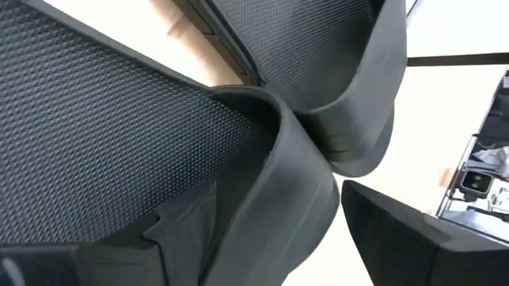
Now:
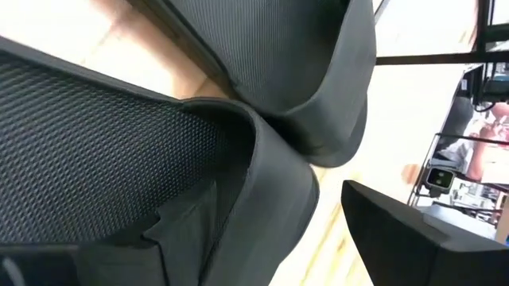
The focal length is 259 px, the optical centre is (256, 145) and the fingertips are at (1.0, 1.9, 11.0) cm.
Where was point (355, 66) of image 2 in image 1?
[385, 71]
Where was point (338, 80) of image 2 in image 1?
[367, 83]
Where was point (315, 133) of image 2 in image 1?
[340, 135]
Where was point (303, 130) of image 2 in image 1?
[329, 132]
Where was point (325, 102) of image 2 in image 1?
[353, 102]
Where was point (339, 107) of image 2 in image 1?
[367, 110]
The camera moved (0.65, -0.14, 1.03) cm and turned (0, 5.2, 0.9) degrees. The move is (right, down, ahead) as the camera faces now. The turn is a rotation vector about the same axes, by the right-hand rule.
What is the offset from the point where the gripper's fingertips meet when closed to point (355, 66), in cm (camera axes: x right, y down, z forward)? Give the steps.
Same point in image 1: (385, 71)
Lens distortion: small
Corrected for the turn = (385, 71) rotated by (0, -5.2, -0.9) degrees = (356, 72)
Shift in y = 72 − 66 = 6 px, too small to triangulate
Depth ≈ 16.1 cm
Right of the camera = (x − centre x) × depth / focal length = (355 − 256) × 16.1 / 259 = 6.2 cm
Down from the camera = (y − centre y) × depth / focal length = (66 − 145) × 16.1 / 259 = -4.9 cm
Offset = (right, down, depth) − fingertips = (6.2, -4.9, 16.1) − (1.0, 1.9, 11.0) = (5.2, -6.8, 5.1) cm
Would closing now pinch that exact spot? no
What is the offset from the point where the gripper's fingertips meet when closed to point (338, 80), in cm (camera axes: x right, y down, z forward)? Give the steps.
Same point in image 1: (367, 83)
Lens distortion: small
Corrected for the turn = (367, 83) rotated by (0, -5.2, -0.9) degrees = (339, 84)
Shift in y = 84 − 80 = 4 px, too small to triangulate
Depth ≈ 14.7 cm
Right of the camera = (x − centre x) × depth / focal length = (338 − 256) × 14.7 / 259 = 4.7 cm
Down from the camera = (y − centre y) × depth / focal length = (80 − 145) × 14.7 / 259 = -3.7 cm
Offset = (right, down, depth) − fingertips = (4.7, -3.7, 14.7) − (1.0, 1.9, 11.0) = (3.7, -5.6, 3.7) cm
Would closing now pinch that exact spot? no
